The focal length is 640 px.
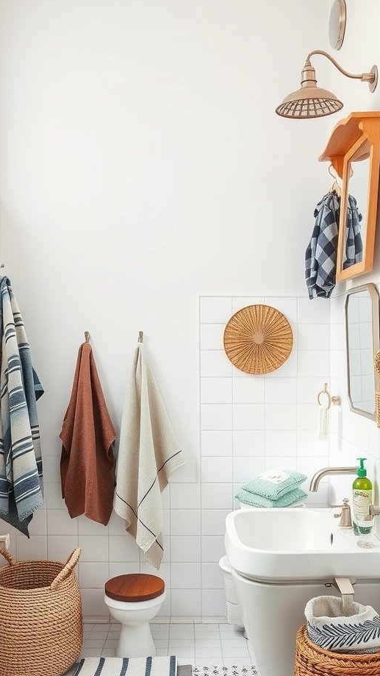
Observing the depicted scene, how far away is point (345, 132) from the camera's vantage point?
2226mm

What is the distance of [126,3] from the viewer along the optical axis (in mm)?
2918

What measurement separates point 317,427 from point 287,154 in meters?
1.24

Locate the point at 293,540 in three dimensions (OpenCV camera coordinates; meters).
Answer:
(0.39, 0.76, 2.40)

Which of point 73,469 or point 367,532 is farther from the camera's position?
point 73,469

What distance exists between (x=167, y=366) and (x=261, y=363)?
1.39ft

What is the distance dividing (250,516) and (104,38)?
2.17 m

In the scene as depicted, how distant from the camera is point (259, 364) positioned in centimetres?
289

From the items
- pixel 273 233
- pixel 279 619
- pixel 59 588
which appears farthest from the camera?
pixel 273 233

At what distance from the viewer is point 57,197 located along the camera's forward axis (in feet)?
9.60

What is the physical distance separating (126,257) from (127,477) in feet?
3.23

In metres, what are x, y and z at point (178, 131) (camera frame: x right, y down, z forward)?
(-0.05, -0.93, 2.92)

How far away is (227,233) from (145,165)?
0.48m

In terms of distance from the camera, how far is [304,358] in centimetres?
292

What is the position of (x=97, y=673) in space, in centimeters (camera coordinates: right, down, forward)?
(-36, 129, 245)

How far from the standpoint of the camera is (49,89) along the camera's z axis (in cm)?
293

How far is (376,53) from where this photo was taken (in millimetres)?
2130

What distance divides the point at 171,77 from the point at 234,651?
2492mm

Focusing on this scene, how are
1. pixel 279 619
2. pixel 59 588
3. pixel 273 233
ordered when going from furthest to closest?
1. pixel 273 233
2. pixel 59 588
3. pixel 279 619

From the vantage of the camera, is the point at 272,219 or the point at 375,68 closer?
the point at 375,68

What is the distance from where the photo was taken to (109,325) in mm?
2919

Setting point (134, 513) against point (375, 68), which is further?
point (134, 513)

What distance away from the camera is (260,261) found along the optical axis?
2918 millimetres
